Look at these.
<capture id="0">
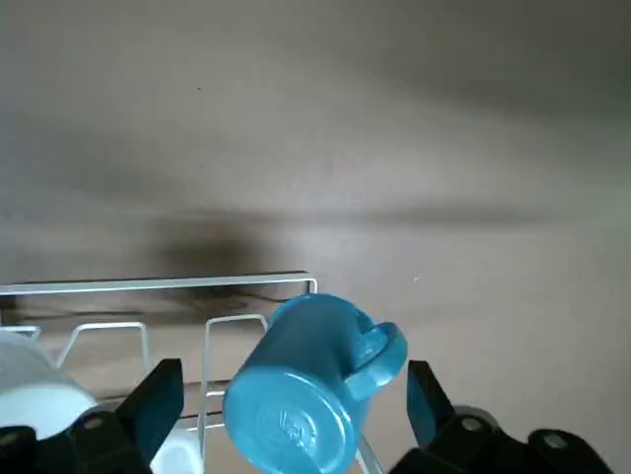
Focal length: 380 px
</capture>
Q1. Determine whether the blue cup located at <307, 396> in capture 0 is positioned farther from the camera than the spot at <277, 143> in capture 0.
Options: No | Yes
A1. No

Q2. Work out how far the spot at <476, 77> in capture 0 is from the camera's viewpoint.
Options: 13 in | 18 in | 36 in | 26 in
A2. 13 in

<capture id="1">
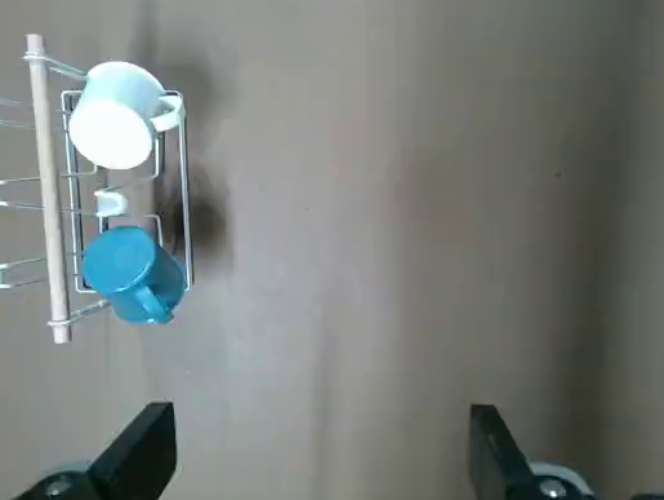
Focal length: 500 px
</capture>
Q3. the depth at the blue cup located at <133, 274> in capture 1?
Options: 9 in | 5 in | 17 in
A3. 17 in

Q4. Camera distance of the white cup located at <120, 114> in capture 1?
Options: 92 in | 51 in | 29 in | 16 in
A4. 16 in

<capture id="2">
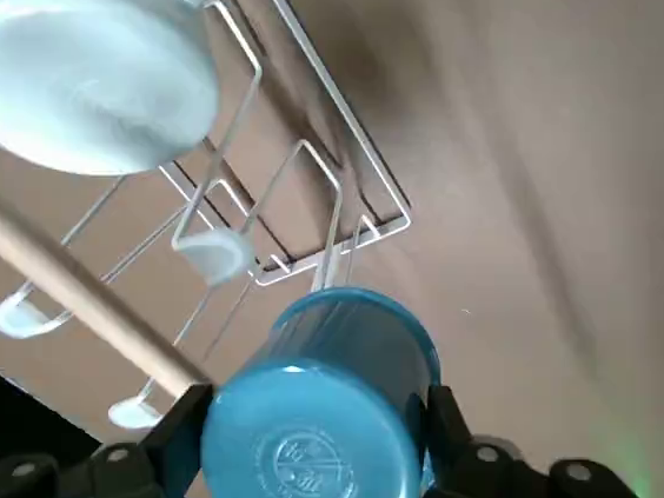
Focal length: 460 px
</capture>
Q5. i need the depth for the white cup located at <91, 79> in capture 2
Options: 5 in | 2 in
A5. 5 in

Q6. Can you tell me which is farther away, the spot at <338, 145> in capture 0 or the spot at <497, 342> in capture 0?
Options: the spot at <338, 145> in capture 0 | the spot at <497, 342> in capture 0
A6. the spot at <497, 342> in capture 0

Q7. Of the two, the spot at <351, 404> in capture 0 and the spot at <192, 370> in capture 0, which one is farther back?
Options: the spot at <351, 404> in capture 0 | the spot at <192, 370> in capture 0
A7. the spot at <192, 370> in capture 0

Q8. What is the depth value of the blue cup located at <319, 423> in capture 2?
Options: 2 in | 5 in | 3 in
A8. 5 in

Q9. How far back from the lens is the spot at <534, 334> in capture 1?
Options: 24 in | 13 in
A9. 24 in

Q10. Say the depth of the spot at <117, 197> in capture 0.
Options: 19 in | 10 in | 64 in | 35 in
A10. 10 in

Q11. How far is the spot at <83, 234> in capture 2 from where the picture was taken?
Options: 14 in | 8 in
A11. 14 in

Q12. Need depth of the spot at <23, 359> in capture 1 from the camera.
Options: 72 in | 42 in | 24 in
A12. 24 in

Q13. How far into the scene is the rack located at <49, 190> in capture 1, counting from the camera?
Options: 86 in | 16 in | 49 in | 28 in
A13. 16 in

